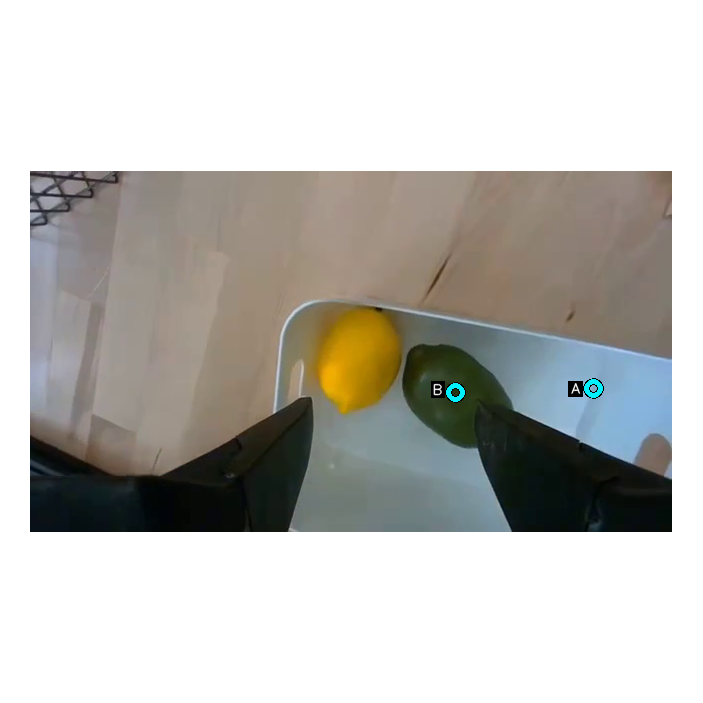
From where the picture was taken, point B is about 7.1 in away.
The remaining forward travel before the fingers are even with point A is 3.9 in.
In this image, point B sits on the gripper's right.
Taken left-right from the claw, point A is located 5.9 in right.
